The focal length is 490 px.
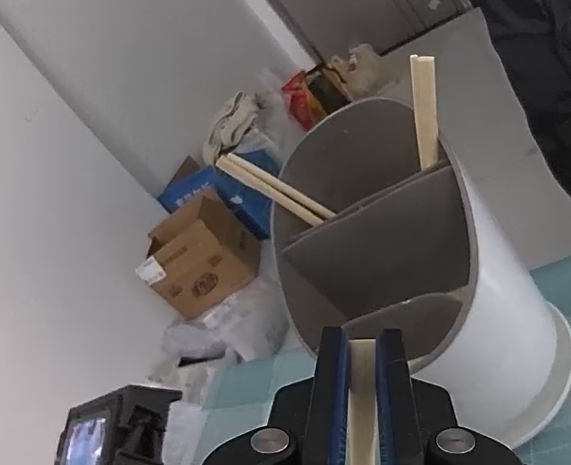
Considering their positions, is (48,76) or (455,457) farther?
(48,76)

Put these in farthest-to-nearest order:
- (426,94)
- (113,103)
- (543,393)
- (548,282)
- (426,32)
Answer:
(426,32) → (113,103) → (548,282) → (543,393) → (426,94)

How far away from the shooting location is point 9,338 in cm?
98.6

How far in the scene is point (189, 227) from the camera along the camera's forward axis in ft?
4.18

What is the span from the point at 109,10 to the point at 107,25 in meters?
0.08

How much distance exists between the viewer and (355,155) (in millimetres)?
249

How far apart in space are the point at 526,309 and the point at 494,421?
0.06 m

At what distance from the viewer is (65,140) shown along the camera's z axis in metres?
1.27

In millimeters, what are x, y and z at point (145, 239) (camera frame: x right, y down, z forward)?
(-406, 23, 1383)

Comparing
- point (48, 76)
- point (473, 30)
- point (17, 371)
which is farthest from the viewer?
point (473, 30)

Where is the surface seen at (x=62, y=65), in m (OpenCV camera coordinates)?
(-0.714, -0.503, 1.359)

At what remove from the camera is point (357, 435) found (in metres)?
0.11

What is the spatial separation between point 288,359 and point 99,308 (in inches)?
36.29

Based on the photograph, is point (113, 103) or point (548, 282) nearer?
point (548, 282)

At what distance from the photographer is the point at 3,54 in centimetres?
116.7

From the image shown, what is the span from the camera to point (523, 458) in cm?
21.5

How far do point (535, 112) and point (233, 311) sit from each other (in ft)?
3.05

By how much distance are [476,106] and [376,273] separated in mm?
1301

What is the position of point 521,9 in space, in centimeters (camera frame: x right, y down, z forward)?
(17.5, -17.1, 31.4)

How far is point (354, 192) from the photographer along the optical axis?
0.26 meters

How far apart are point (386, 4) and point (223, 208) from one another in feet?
5.14

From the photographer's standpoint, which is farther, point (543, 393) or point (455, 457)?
point (543, 393)

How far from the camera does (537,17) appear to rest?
309 mm
